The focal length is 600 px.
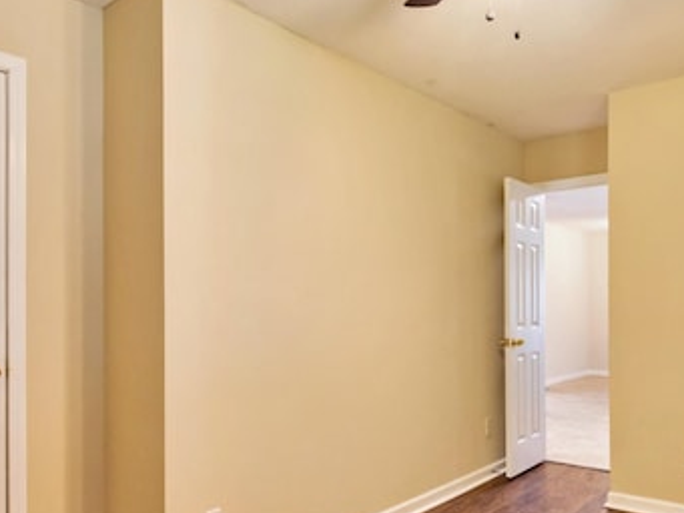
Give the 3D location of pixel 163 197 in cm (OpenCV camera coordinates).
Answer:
(-66, -21, 229)

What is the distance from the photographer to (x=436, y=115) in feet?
12.2

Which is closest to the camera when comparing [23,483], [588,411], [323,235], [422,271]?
[23,483]

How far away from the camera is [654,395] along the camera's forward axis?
3293 mm

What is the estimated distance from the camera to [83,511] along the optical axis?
241 cm

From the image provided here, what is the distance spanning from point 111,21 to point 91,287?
1.10 metres

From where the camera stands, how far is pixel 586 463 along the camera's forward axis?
4287 millimetres

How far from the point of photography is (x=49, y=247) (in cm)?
242

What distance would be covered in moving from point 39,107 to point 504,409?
333 centimetres

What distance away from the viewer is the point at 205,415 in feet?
7.69

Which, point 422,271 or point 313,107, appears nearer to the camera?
point 313,107

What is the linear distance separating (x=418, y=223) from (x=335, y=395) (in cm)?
117

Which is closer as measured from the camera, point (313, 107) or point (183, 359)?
point (183, 359)

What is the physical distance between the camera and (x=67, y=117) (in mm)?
2518

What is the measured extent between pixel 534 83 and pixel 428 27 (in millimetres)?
918

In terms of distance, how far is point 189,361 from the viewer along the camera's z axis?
7.56 feet

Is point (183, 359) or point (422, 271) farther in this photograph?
point (422, 271)

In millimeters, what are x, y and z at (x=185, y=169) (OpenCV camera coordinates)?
(-594, -323, 2359)

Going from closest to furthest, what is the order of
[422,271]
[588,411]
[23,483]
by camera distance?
[23,483], [422,271], [588,411]

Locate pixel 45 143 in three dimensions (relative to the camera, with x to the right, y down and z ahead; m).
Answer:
(-1.16, -0.43, 2.44)

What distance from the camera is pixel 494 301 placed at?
415cm

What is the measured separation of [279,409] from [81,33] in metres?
1.77

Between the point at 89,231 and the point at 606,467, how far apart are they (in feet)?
12.2
